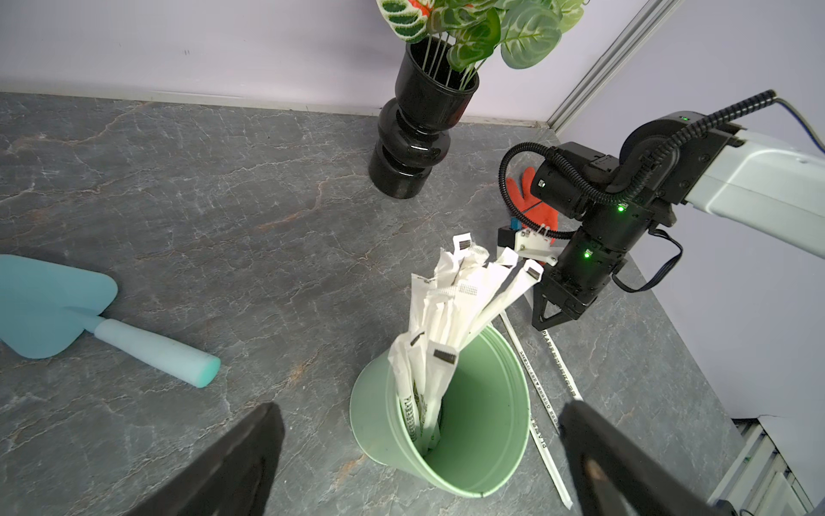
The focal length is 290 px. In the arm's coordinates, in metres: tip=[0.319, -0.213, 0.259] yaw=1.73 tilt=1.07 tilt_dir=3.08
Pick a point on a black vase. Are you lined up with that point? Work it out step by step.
Black vase: at (425, 110)
Spot straight below the gripper: (324, 437)
Error right in the image: about 0.044 m
Error up in the image: about 0.291 m
Image right, in the arm's axes = (cos(yaw), sin(yaw)) = (cos(1.73), sin(1.73)) = (-0.159, 0.987)
Image up, in the arm's axes = (-sin(yaw), cos(yaw)) = (-0.987, -0.159)
Move = error right * image right + error up * image up = 0.044 * (-0.159, 0.987) + 0.291 * (-0.987, -0.159) = (-0.294, -0.003) m
New position = tip + move = (0.319, -0.213) + (-0.294, -0.003) = (0.025, -0.216) m
Distance to move = sqrt((-0.294)^2 + (-0.003)^2) = 0.294 m
Lined up (within 0.02 m)? 0.294 >= 0.02, so no
